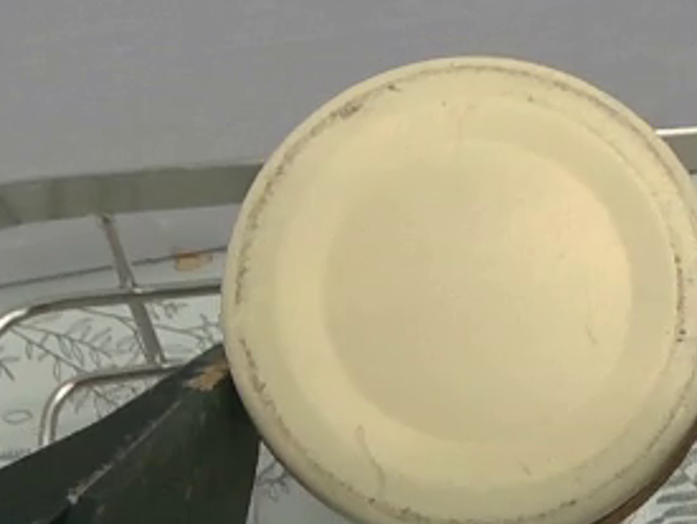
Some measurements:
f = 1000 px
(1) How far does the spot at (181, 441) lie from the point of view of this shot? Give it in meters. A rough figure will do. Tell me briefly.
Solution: Depth: 0.11 meters.
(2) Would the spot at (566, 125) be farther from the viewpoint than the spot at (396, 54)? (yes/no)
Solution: No
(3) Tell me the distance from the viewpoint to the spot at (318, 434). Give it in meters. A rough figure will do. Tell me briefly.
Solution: Estimated at 0.12 meters.
